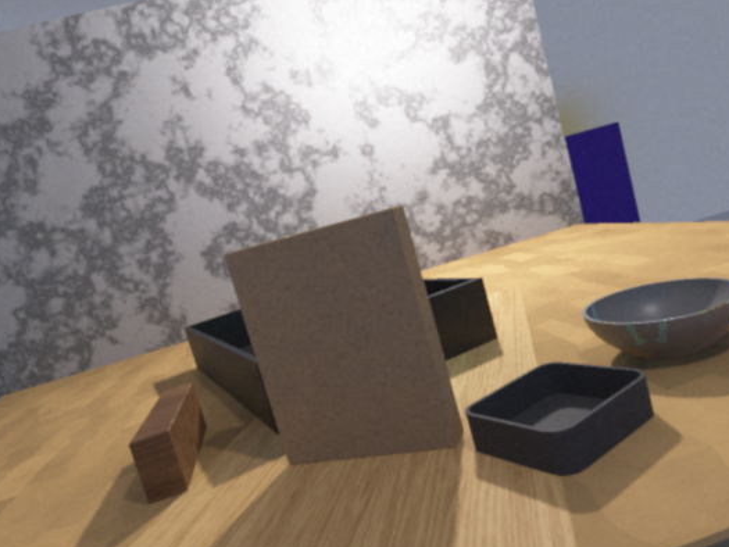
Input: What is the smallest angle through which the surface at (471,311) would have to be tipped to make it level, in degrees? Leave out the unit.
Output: 90
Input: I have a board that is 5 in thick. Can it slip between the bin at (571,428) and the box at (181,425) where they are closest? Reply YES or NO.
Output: YES
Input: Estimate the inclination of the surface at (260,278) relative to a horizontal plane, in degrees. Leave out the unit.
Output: 90
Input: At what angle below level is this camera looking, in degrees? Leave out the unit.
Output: 6
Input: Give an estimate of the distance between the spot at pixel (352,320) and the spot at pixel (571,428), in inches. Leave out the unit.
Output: 5
